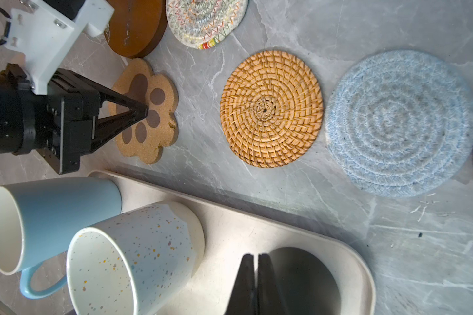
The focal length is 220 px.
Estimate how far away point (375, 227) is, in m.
0.187
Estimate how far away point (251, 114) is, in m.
0.223
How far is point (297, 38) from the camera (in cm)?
20.9
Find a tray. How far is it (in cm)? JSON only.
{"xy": [238, 233], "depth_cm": 23.4}
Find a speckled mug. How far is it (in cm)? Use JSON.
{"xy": [133, 256], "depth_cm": 16.8}
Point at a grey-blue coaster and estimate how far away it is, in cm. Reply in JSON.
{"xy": [402, 117], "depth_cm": 17.2}
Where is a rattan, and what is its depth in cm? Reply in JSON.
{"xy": [270, 106], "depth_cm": 21.5}
